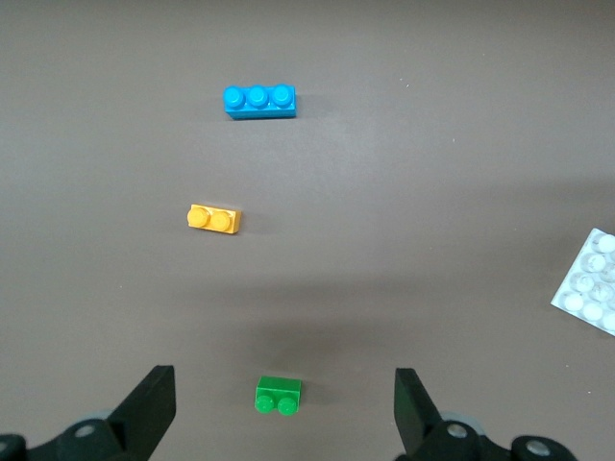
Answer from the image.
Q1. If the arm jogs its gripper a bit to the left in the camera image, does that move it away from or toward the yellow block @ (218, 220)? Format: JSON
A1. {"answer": "toward"}

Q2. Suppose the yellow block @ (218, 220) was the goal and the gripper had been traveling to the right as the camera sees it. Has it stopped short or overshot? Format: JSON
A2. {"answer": "overshot"}

